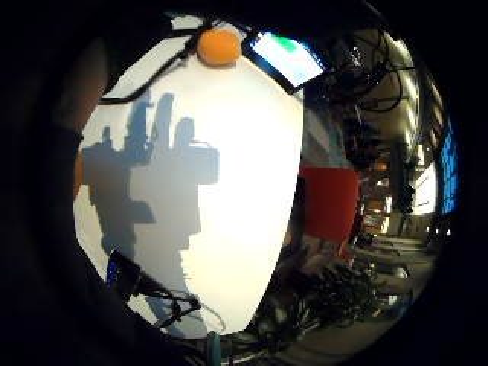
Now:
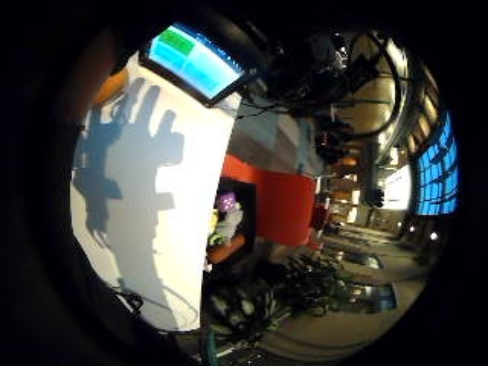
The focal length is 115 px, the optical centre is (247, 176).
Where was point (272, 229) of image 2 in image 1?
[319, 226]
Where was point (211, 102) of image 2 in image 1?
[294, 90]
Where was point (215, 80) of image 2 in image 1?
[304, 72]
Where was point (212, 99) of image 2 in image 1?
[296, 88]
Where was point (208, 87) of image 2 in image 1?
[296, 78]
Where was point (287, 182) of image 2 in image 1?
[332, 176]
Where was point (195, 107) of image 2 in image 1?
[279, 93]
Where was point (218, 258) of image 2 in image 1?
hidden
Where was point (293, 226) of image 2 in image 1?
[341, 220]
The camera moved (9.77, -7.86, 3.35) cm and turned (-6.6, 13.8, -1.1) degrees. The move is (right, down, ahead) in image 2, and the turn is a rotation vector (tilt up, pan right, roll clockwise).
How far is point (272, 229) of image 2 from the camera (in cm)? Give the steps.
Match in image 1: (319, 226)
Lens distortion: too large to triangulate
Estimated depth ≈ 54.4 cm
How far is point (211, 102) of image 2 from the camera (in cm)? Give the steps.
Match in image 1: (294, 90)
Lens distortion: too large to triangulate
Estimated depth ≈ 13.7 cm
